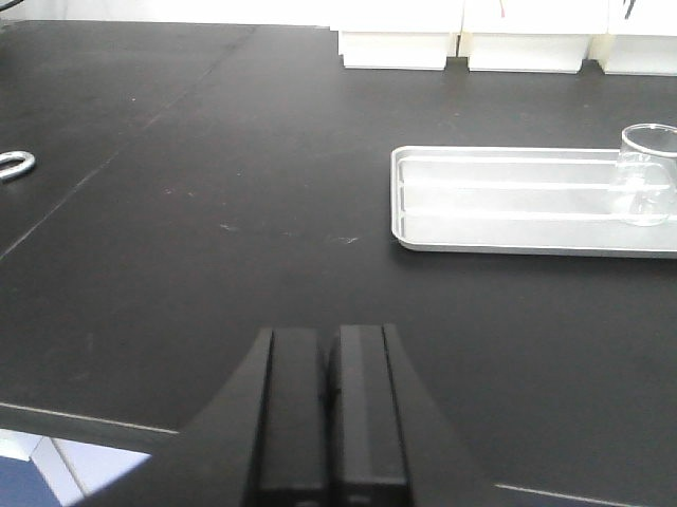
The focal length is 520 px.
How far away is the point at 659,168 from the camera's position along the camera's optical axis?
15.17 inches

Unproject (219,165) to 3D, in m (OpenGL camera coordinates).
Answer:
(-0.105, 0.064, -0.516)

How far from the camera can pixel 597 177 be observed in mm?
464

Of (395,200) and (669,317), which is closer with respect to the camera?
(669,317)

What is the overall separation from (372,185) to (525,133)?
191 millimetres

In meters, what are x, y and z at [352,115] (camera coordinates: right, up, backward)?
(0.031, 0.133, -0.604)

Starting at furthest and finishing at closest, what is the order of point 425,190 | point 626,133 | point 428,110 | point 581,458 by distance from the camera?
point 428,110 → point 425,190 → point 626,133 → point 581,458

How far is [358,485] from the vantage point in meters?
0.07

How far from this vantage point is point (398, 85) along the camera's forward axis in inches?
26.79

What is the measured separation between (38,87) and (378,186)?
0.53 metres

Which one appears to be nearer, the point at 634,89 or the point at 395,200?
the point at 395,200

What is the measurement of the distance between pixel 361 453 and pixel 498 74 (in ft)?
2.30

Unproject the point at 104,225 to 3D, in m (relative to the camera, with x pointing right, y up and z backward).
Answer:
(-0.184, 0.004, -0.436)

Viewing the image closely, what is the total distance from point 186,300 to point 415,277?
0.524 feet

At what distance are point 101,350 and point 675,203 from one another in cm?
44.5

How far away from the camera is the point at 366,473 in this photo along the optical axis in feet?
0.24

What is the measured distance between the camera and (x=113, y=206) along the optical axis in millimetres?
461

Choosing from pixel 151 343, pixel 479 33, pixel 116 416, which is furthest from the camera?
pixel 479 33

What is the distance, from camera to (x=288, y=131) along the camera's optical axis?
575mm

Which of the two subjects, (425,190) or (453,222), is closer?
(453,222)

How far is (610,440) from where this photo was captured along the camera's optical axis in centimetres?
26.3

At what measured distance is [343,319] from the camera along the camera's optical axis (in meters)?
0.34

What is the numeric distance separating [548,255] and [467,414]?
0.16 m
